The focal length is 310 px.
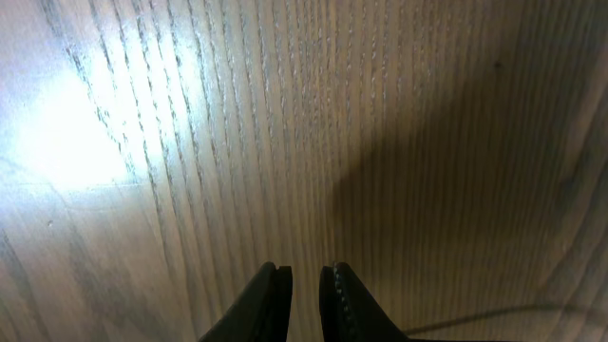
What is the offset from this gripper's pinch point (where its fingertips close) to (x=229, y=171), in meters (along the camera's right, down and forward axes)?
(-0.031, -0.034, 0.034)

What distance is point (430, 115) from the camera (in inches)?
4.77

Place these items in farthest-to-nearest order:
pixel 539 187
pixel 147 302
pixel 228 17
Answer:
pixel 147 302
pixel 539 187
pixel 228 17

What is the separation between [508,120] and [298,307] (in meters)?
0.129

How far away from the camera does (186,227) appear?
0.139 metres

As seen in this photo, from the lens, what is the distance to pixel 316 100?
11.9 cm

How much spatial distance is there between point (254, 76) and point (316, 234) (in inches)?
2.89

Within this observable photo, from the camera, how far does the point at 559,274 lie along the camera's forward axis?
0.499ft

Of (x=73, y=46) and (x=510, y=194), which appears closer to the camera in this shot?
(x=73, y=46)

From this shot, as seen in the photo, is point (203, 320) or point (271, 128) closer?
point (271, 128)

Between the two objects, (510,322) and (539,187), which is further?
(510,322)

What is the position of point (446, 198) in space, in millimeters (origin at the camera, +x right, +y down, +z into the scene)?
(61, 12, 135)

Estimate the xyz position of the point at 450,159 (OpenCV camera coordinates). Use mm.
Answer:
(60, -5, 128)

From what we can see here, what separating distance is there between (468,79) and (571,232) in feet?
0.304

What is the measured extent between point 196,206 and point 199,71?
5.7 centimetres

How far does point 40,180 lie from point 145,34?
0.261ft

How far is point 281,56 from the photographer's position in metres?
0.113

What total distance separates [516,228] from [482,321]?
0.058m

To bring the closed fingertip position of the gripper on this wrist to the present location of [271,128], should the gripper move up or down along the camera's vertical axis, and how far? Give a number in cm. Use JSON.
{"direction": "up", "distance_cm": 5.1}

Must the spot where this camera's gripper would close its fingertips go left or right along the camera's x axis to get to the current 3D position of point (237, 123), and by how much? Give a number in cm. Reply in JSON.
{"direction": "left", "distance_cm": 2.6}

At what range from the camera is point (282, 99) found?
11.9 centimetres

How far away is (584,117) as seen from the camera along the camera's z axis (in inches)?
4.81

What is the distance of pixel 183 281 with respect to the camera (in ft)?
0.496

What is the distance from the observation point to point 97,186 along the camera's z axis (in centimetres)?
13.1

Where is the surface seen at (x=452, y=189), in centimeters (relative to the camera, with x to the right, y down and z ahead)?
(6.4, 0.8, 13.4)

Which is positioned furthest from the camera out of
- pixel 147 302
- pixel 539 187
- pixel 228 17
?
pixel 147 302

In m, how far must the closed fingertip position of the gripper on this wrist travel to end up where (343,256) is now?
0.055
